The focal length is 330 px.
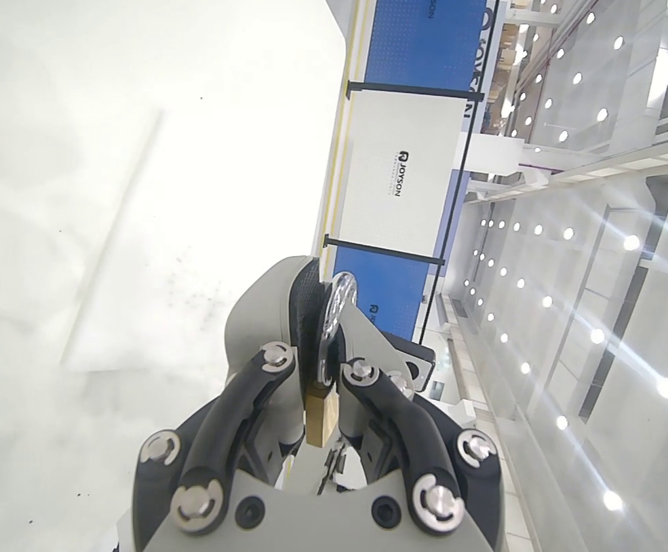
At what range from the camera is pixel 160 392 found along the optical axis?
1.031ft

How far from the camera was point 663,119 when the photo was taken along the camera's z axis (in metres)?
4.520

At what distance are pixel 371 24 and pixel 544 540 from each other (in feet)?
24.109

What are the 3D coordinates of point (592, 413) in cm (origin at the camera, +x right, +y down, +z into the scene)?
(389.5, 205.8, 470.0)

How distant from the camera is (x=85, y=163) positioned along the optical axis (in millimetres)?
189

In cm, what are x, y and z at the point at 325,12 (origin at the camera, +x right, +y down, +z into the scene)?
(-1.2, -38.0, 46.7)

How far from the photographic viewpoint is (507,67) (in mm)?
6934

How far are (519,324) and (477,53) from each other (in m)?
5.550

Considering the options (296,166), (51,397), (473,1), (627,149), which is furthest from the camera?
(627,149)

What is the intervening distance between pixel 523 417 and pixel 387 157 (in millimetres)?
5636

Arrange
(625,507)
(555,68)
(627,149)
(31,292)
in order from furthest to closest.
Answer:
1. (555,68)
2. (627,149)
3. (625,507)
4. (31,292)

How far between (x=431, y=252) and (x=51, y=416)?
2.947 meters

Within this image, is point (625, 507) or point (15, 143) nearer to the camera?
point (15, 143)

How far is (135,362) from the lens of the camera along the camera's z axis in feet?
0.878

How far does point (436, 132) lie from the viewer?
273.5 centimetres

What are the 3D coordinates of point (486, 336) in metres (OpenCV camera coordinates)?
(3.390, 1.341, 7.187)

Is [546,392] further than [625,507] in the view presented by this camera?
Yes

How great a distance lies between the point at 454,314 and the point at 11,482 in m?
8.361

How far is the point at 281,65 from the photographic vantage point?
1.266 feet

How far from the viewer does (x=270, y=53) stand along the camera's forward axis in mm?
358

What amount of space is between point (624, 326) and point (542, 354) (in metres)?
1.450

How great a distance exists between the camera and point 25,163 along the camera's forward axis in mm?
156

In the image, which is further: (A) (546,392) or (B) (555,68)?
(B) (555,68)
